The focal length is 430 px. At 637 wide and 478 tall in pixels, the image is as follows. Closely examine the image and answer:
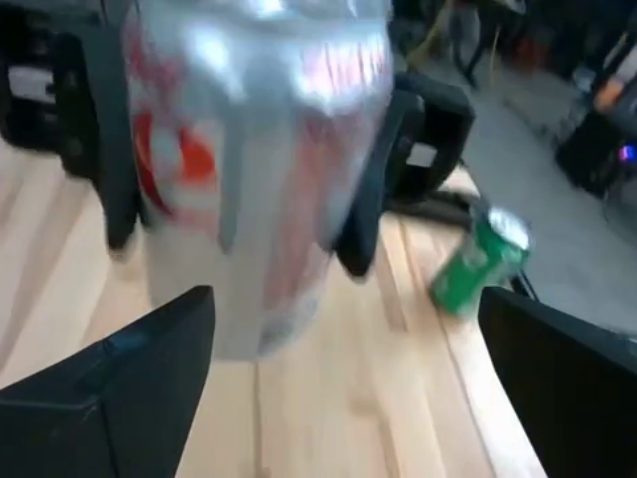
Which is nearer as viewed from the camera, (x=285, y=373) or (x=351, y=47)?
(x=351, y=47)

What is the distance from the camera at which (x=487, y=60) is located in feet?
14.968

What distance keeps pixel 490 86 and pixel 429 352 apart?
440.1 centimetres

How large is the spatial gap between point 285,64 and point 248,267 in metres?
0.050

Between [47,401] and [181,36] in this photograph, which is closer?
[47,401]

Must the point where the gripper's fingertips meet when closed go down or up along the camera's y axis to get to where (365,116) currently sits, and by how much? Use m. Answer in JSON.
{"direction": "up", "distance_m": 0.043}

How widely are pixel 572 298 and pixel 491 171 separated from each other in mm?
1057

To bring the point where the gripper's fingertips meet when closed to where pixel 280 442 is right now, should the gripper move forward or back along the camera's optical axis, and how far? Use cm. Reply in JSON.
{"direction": "forward", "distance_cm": 22.8}

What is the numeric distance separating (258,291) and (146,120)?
5.0cm

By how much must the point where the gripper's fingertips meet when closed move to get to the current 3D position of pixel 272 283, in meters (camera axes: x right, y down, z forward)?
(-0.022, -0.006, 0.004)

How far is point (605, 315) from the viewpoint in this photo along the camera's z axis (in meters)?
2.074

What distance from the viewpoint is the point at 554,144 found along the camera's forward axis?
12.079 ft

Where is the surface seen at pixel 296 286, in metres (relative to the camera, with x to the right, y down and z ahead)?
(-0.006, 0.013, 0.119)

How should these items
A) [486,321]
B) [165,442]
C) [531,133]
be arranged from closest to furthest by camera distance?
[165,442] → [486,321] → [531,133]

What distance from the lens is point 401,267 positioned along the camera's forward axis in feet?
1.779

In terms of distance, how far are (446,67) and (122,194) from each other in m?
4.550

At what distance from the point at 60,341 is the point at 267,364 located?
0.546 feet

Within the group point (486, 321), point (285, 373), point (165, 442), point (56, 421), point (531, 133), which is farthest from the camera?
point (531, 133)

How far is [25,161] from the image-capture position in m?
0.463

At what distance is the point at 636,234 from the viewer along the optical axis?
9.333 feet

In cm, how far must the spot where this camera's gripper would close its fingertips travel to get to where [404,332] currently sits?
37.4

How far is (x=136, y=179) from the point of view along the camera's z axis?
0.111m

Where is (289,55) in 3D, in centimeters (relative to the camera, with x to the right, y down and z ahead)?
(-0.5, -3.3, 7.8)

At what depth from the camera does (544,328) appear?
0.081 metres

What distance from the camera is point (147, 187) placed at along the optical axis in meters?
0.105

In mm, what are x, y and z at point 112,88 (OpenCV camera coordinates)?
(-64, -47, 133)

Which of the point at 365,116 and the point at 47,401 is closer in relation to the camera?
the point at 47,401
